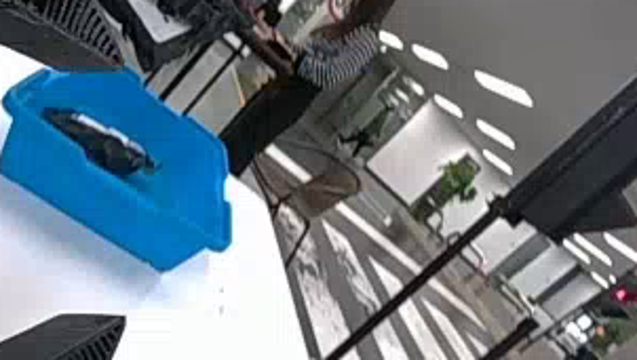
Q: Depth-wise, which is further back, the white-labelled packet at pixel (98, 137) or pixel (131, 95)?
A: The more distant is pixel (131, 95).
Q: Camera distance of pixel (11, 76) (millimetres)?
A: Roughly 540 mm from the viewpoint.
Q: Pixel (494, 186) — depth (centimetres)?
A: Depth: 646.1 cm.
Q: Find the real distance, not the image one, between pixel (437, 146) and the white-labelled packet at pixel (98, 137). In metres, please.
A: Looks like 6.257 m.
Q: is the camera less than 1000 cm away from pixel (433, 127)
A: yes
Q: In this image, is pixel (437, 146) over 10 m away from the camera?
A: no
